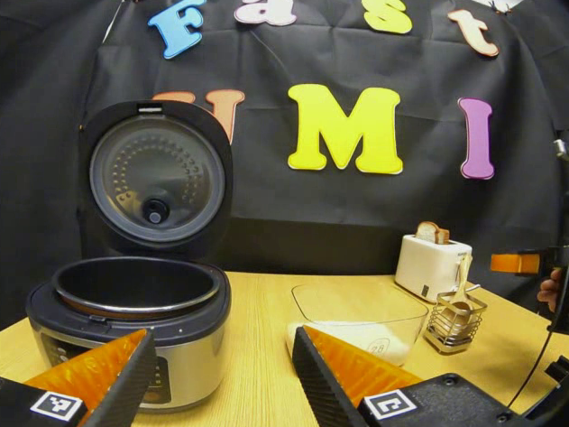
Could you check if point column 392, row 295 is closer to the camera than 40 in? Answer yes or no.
yes
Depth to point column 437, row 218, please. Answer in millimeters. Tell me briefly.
Measured from the camera, point column 437, row 218 is 781 mm away.
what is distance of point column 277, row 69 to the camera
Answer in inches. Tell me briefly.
The depth of point column 277, row 69 is 31.2 in.
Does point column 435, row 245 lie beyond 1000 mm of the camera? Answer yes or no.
no
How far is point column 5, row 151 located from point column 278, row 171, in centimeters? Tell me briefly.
Going straight from point column 5, row 151 to point column 278, row 171 covers 86.8 cm.
